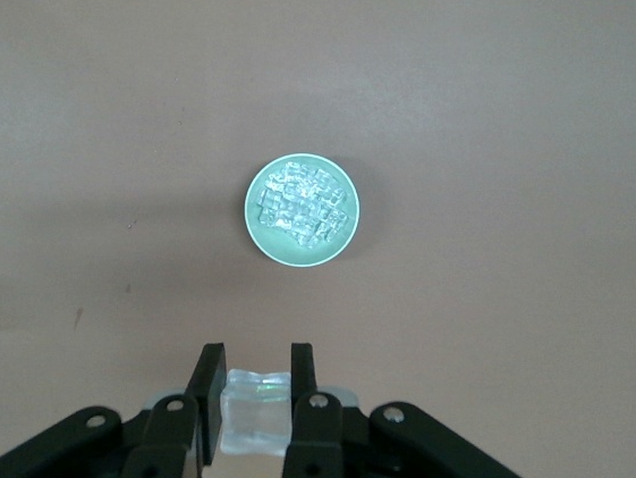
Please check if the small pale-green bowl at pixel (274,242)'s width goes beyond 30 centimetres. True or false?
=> False
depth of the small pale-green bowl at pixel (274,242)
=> 54.7 centimetres
